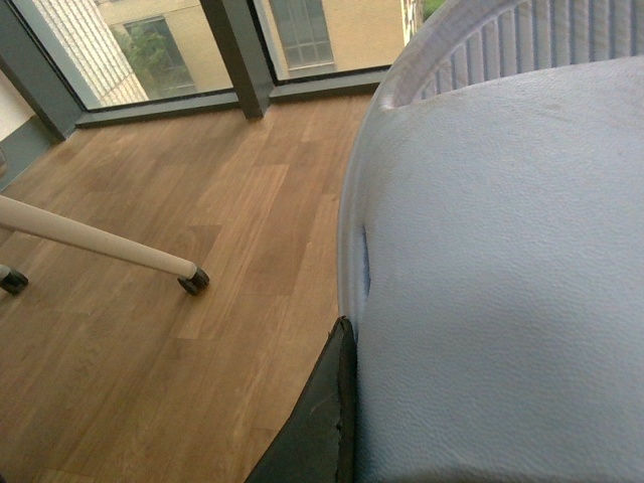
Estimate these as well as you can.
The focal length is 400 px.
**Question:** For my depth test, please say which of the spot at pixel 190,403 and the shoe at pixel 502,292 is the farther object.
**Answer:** Farther: the spot at pixel 190,403

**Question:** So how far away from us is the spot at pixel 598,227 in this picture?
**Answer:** The spot at pixel 598,227 sits about 65 mm away.

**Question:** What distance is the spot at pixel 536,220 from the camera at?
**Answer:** Estimated at 68 mm.

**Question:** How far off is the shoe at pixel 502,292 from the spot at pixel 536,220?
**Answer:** It's about 14 mm.

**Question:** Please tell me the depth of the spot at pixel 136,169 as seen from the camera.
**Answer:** About 1248 mm from the camera.

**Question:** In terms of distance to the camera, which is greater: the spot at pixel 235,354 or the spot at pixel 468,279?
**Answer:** The spot at pixel 235,354.

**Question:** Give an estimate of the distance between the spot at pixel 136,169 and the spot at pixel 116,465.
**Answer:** Just about 902 mm.

